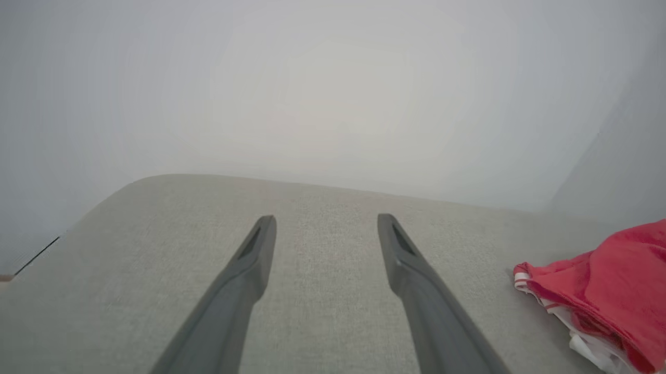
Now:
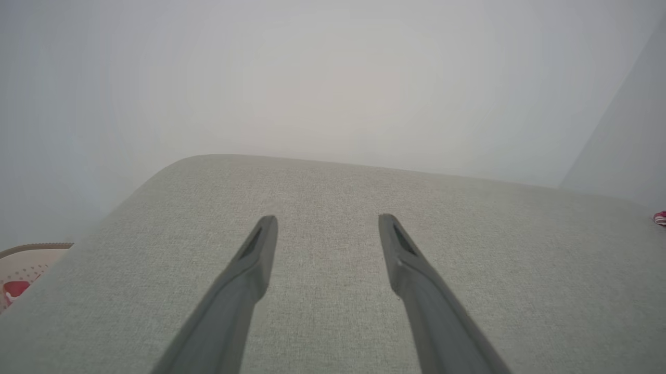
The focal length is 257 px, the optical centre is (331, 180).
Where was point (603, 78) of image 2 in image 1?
[596, 101]
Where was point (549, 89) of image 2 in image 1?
[543, 111]
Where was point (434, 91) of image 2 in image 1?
[427, 109]
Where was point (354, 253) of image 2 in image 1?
[342, 322]
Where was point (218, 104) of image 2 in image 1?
[188, 114]
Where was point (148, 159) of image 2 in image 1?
[105, 172]
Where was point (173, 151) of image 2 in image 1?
[134, 165]
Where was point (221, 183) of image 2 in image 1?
[182, 217]
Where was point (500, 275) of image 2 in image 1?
[513, 344]
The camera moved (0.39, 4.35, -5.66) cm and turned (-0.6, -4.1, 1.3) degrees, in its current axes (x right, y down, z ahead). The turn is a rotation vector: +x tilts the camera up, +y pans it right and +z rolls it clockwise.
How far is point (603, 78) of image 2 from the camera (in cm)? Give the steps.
Same point in image 1: (596, 101)
Lens distortion: too large to triangulate
Depth by eye ≈ 59.8 cm
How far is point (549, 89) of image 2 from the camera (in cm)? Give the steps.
Same point in image 1: (543, 111)
Lens distortion: too large to triangulate
Depth by eye ≈ 60.5 cm
